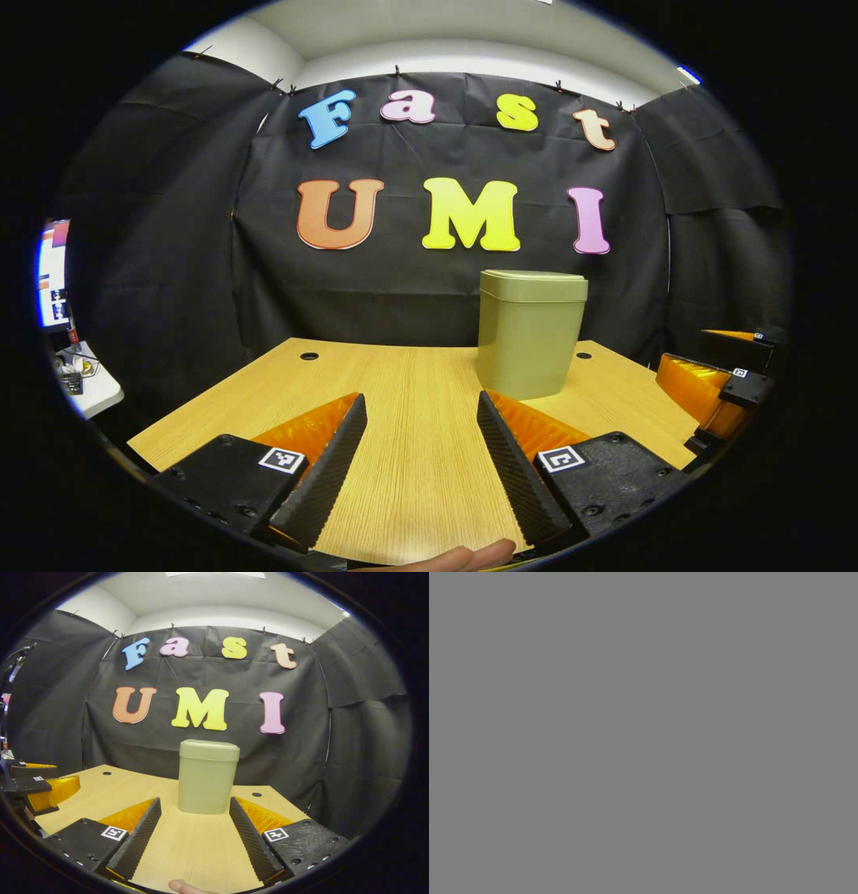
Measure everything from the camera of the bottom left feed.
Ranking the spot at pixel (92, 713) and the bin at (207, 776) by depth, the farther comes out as the spot at pixel (92, 713).
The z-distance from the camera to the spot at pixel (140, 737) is 833 millimeters.
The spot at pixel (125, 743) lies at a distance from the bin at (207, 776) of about 682 millimeters.
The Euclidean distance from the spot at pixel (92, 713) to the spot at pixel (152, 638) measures 861 millimeters.
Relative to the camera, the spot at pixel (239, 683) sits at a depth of 912 millimeters.
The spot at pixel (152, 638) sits 888 millimeters from the camera.
